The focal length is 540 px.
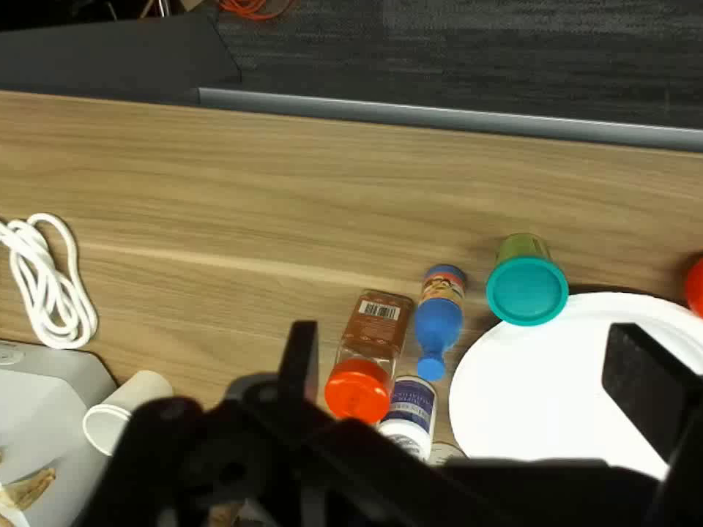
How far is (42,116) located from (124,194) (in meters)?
0.087

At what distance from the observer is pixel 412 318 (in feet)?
1.431

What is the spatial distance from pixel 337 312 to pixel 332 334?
2.5 centimetres

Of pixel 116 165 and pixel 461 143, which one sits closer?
pixel 461 143

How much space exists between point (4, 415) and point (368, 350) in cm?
32.5

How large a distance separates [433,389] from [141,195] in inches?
11.63

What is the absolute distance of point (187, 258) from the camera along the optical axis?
18.34 inches

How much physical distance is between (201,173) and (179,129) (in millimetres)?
37

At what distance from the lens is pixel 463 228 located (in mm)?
392

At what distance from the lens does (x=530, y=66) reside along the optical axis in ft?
4.395

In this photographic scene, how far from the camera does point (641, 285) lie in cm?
37.9

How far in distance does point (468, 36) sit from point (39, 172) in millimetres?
1150

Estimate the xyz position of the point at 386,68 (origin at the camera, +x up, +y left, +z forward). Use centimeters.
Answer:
(51.8, -9.3, 142.5)

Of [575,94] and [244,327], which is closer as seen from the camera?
[244,327]

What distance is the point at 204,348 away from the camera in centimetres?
50.7

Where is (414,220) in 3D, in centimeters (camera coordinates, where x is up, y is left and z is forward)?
(3.2, -4.7, 40.0)

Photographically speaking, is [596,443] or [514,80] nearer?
[596,443]

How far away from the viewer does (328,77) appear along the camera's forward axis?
4.845ft

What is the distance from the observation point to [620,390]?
0.149m

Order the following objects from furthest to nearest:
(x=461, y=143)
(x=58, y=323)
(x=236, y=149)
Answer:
1. (x=58, y=323)
2. (x=236, y=149)
3. (x=461, y=143)

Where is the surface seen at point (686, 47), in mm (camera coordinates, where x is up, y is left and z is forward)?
(501, -776, 1231)

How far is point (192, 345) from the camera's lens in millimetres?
509

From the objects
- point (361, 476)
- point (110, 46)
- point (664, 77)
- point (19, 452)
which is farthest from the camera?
point (664, 77)
